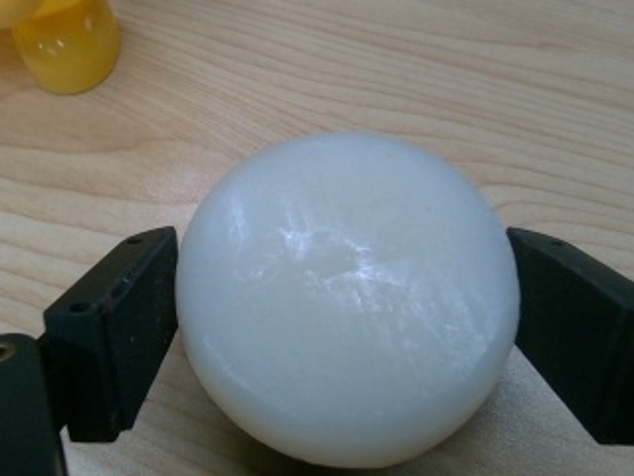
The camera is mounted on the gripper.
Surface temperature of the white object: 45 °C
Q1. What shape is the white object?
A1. It is rounded, like a slightly flattened ball or dome.

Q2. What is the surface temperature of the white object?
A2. The white object's surface temperature is 45 °C.

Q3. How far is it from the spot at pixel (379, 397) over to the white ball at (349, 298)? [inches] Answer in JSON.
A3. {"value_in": 0.6}

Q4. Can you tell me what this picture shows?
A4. A smooth, rounded white object sits between two black gripper fingers above a light wood-grain surface, with part of a shiny yellow object in the top left corner.

